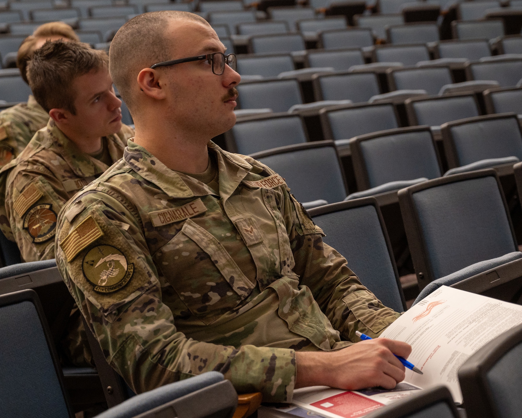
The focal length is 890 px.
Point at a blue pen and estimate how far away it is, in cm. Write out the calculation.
Position in the image: (399, 357)
Edges: (355, 331), (422, 373)
Size in the image = sqrt((422 - 355)**2 + (373 - 331)**2) = 79 px
Physical size ~ 12.0 cm
Depth = focal length * physical size / size in the image = 890 * 12.0 / 79 = 135.2 cm
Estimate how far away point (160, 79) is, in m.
1.51
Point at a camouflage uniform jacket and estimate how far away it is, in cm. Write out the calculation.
Position in the image: (206, 273)
Edges: (58, 226), (381, 328)
Size in the image = sqrt((381 - 58)**2 + (328 - 226)**2) = 339 px
Physical size ~ 54.5 cm
Depth = focal length * physical size / size in the image = 890 * 54.5 / 339 = 143.1 cm
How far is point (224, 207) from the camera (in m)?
1.50
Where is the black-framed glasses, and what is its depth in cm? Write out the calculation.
Position in the image: (212, 59)
Edges: (151, 67), (237, 61)
Size in the image = sqrt((237 - 151)**2 + (67 - 61)**2) = 86 px
Physical size ~ 14.5 cm
Depth = focal length * physical size / size in the image = 890 * 14.5 / 86 = 150.1 cm
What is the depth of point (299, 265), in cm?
163.2
